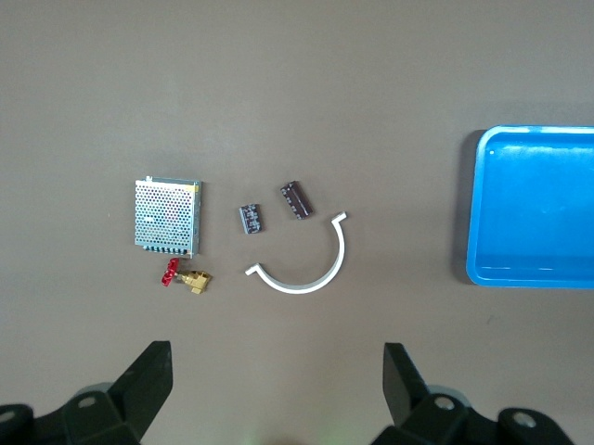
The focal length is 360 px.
> If a waterline drawn on the image rose steadily from its bottom edge, which of the white curved bracket at (x=285, y=287) or the perforated metal power supply at (x=168, y=203) would it reach first?
(A) the white curved bracket
(B) the perforated metal power supply
A
> If the white curved bracket at (x=285, y=287) should be pushed away from the perforated metal power supply at (x=168, y=203), do the fingers go on its left or right side in the camera image?
(A) right
(B) left
B
> Suppose someone rolled the perforated metal power supply at (x=168, y=203) directly at the white curved bracket at (x=285, y=287). Would it head toward the left or right of the photo?
(A) left
(B) right
B
